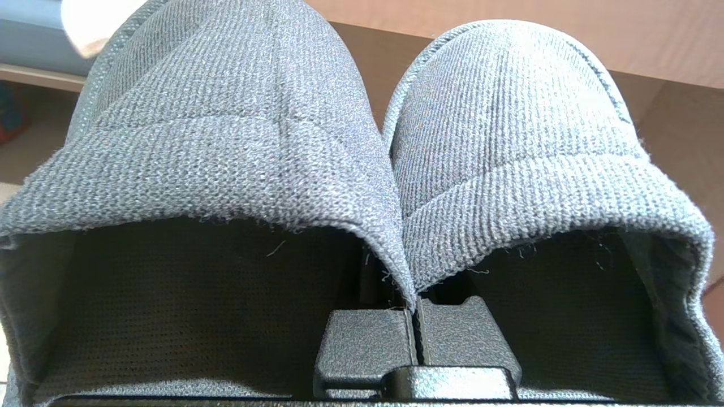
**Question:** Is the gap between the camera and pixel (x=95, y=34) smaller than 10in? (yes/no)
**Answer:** no

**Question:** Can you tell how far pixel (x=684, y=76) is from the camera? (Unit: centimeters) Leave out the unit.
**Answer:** 55

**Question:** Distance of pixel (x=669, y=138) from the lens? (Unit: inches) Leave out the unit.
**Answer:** 40

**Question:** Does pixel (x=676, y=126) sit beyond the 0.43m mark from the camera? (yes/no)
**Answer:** yes

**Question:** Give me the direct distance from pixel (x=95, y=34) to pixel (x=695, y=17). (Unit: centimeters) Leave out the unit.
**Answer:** 90

